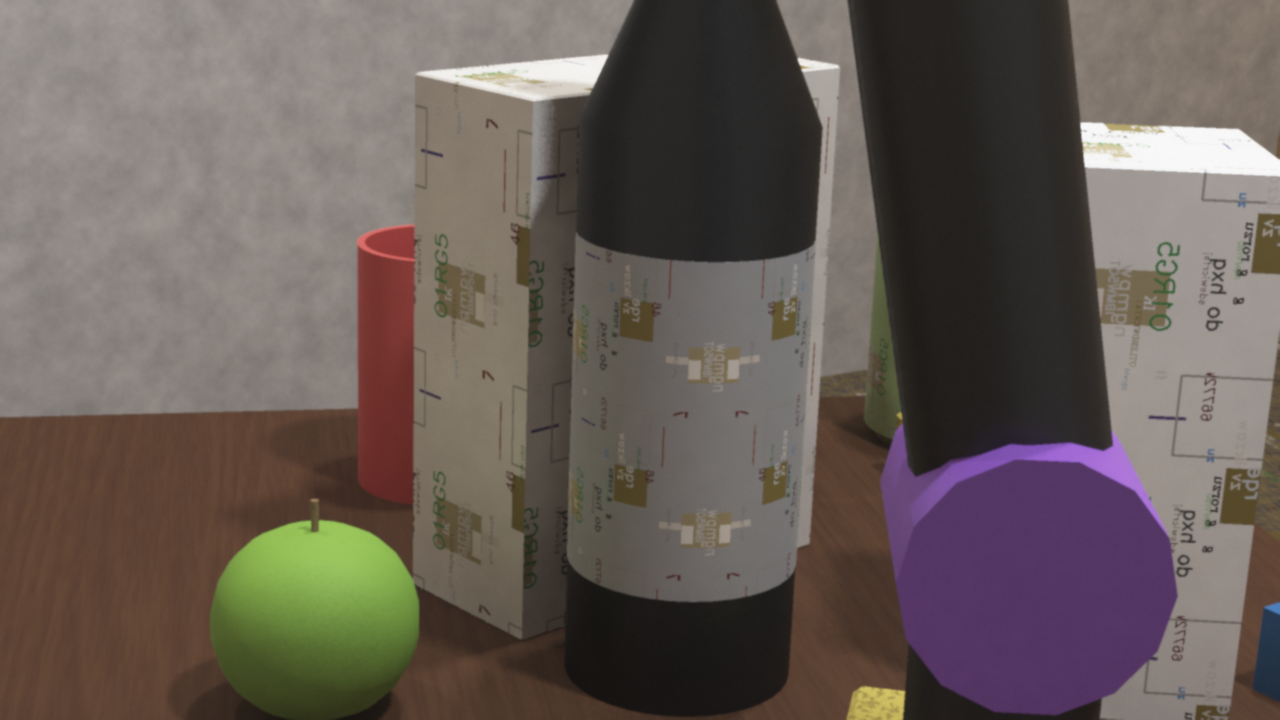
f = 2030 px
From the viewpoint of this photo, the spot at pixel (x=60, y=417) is 91.2 centimeters away.
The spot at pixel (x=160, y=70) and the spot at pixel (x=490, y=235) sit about 270.5 centimeters from each other.
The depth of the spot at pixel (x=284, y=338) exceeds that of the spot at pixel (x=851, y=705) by 288.4 centimeters.
